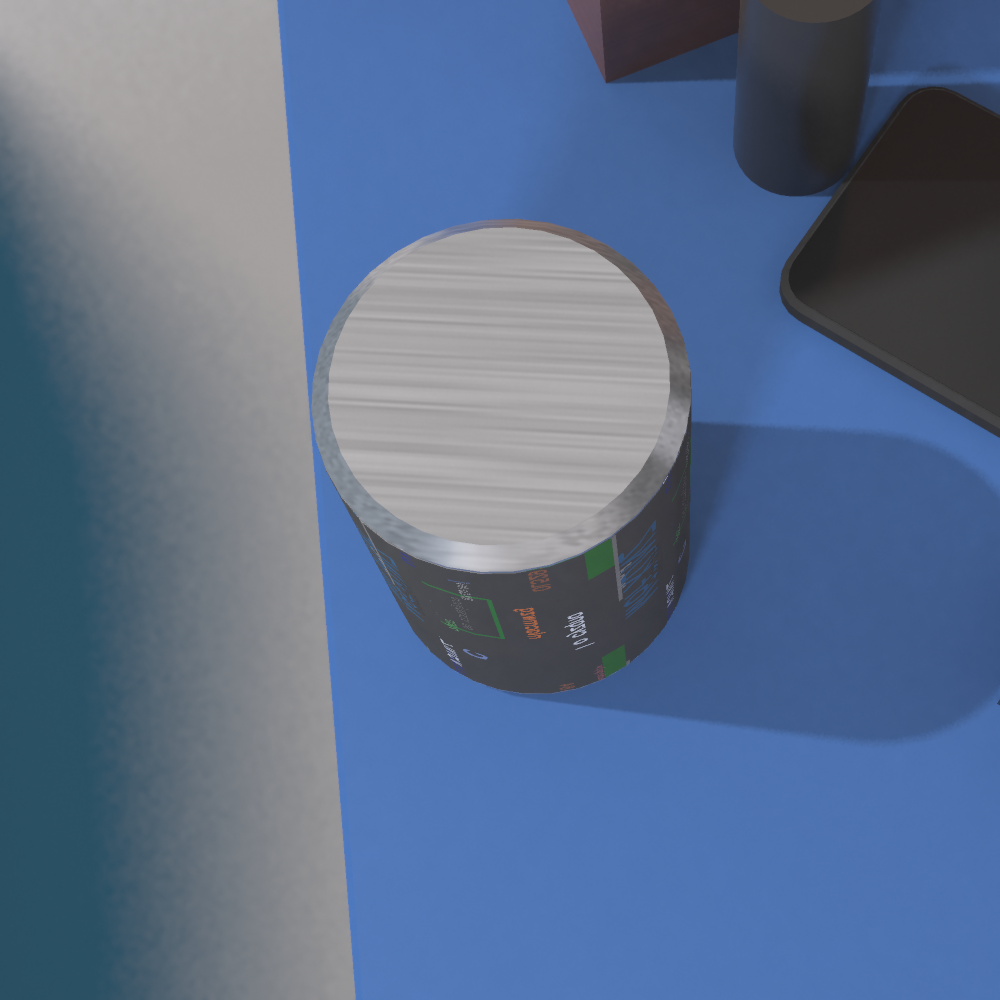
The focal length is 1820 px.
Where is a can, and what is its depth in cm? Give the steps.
Location: (514, 449)
Edges: (321, 456), (690, 456)
Apparent span = 690 − 321 = 369 px
Physical span ≈ 7.2 cm
Depth = focal length × physical span / apparent span = 1820 × 7.2 / 369 = 35.5 cm
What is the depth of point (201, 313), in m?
1.160
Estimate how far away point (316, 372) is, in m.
0.357
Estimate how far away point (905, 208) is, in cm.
46.5
